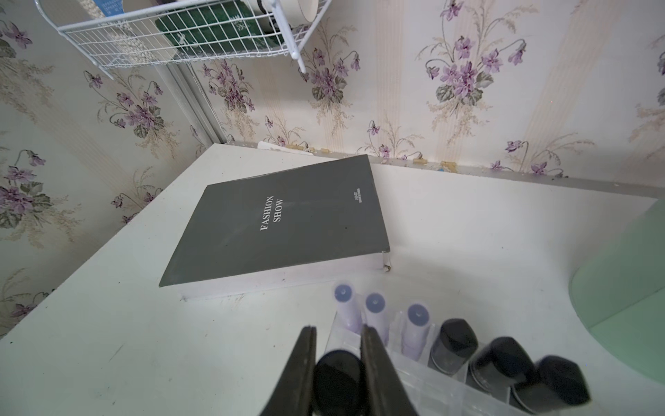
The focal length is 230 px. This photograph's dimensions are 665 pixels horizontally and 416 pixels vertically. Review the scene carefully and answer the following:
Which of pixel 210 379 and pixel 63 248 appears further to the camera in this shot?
pixel 63 248

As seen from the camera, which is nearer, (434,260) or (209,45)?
(209,45)

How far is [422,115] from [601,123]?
21.9cm

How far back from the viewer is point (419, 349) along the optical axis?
15.9cm

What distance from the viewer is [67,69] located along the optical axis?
0.362 m

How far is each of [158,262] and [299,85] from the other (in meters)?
0.356

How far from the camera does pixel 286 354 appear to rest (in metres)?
0.240

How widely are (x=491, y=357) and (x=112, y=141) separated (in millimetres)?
604

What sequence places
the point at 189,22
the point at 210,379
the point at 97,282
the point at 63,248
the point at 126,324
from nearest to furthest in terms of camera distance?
the point at 189,22 < the point at 210,379 < the point at 126,324 < the point at 97,282 < the point at 63,248

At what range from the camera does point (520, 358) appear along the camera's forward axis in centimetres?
12.5

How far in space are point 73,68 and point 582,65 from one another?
71.1 cm

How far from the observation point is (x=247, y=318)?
272mm

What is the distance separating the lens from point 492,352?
0.131 metres

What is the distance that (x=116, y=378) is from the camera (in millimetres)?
253

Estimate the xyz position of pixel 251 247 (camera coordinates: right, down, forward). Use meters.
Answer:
(-0.102, 0.046, 0.284)

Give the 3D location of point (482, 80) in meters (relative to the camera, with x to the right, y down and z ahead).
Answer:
(0.201, -0.161, 0.318)

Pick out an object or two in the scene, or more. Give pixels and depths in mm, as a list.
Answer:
- book (281, 231): 294 mm
- black lipstick (336, 378): 74 mm
- lipsticks (417, 324): 139 mm

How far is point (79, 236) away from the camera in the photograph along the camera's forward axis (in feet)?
1.321
